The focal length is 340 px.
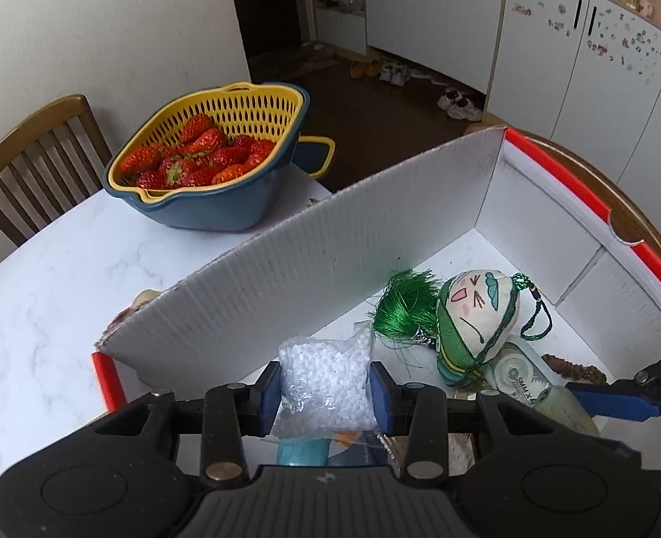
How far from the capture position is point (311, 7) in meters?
2.168

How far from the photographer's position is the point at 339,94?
1.936 meters

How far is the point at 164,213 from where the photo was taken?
25.4 cm

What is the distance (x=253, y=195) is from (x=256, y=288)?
0.104 m

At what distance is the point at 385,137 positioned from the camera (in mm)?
1628

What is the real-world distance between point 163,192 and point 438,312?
0.211 meters

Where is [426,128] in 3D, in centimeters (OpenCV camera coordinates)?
(51.0, -74.7, 166.2)

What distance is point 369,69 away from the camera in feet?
6.701

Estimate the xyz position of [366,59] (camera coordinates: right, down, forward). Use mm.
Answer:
(265, -1507, 2135)

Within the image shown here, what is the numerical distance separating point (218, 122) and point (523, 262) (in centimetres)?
33.3

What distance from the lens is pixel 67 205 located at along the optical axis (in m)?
0.830

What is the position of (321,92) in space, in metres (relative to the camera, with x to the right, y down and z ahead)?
(-0.052, -1.116, 1.969)

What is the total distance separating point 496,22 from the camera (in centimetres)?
119.1

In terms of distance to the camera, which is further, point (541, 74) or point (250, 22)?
point (250, 22)

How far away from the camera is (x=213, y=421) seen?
3.09 inches

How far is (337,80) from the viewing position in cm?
206.5

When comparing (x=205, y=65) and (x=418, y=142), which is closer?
(x=205, y=65)

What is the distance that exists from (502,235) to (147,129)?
0.348 metres

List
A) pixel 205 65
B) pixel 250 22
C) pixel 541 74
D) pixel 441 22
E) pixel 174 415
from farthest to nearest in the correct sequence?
pixel 250 22 > pixel 441 22 > pixel 541 74 > pixel 205 65 > pixel 174 415

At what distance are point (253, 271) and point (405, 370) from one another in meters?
0.124

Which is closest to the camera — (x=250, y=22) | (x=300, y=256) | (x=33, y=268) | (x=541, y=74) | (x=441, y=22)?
(x=300, y=256)

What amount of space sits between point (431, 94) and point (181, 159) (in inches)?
80.79

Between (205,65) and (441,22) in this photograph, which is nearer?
(205,65)
